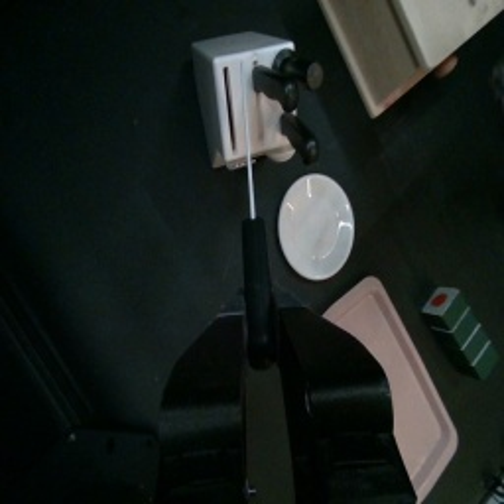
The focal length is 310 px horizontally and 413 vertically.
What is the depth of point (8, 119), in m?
0.33
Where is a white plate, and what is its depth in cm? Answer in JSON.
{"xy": [317, 223], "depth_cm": 37.4}
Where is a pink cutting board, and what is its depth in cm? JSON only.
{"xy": [404, 386], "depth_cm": 38.9}
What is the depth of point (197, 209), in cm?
35.8
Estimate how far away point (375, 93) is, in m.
0.38
